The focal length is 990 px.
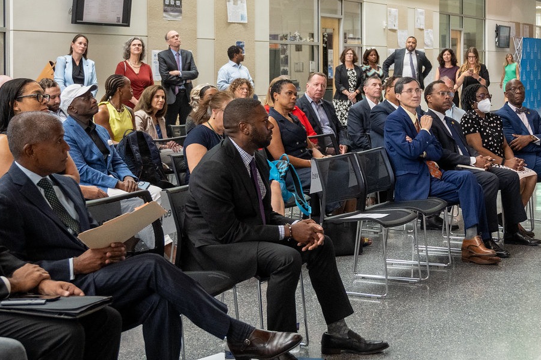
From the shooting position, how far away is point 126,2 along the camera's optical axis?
1344cm

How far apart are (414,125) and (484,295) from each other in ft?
6.15

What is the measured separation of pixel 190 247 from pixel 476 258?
3.18m

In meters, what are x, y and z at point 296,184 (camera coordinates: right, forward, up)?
(0.17, 6.30, -0.03)

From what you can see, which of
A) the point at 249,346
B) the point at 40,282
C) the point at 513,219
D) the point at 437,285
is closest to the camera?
the point at 40,282

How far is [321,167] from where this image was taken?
6.55m

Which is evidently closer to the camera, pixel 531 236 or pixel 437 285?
pixel 437 285

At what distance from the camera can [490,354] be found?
197 inches

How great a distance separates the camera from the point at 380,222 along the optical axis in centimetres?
657

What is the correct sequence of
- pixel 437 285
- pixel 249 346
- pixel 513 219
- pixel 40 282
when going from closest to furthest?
1. pixel 40 282
2. pixel 249 346
3. pixel 437 285
4. pixel 513 219

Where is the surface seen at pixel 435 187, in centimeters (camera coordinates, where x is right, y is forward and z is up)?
(131, 777, -6)

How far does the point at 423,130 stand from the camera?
764 cm

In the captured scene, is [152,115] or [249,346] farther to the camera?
[152,115]

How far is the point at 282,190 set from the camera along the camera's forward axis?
740 cm

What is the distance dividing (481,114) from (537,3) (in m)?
24.2

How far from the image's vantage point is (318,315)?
604 cm

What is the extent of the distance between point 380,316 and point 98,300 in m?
2.79

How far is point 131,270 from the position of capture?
3981mm

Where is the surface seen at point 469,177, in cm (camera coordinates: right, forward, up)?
(156, 762, 2)

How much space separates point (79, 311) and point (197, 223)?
5.62 ft

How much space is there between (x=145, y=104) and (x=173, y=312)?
5.55 m

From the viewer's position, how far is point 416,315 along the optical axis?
19.4 feet

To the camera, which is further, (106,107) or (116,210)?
(106,107)
